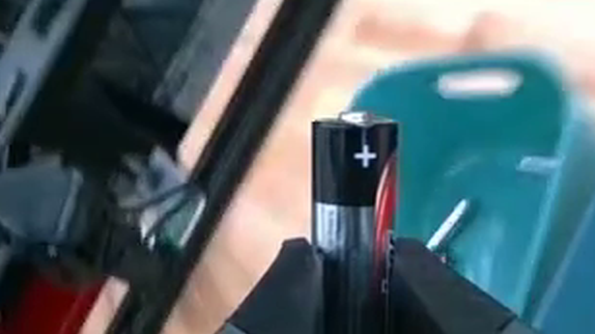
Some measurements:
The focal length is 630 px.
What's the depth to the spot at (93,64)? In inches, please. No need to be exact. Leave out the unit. 38
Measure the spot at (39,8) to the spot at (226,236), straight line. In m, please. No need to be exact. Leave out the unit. 0.69
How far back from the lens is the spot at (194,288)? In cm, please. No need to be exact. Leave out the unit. 58
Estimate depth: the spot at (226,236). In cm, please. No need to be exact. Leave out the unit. 57
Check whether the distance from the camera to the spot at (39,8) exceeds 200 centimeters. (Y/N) N
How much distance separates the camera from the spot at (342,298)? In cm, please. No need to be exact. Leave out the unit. 9
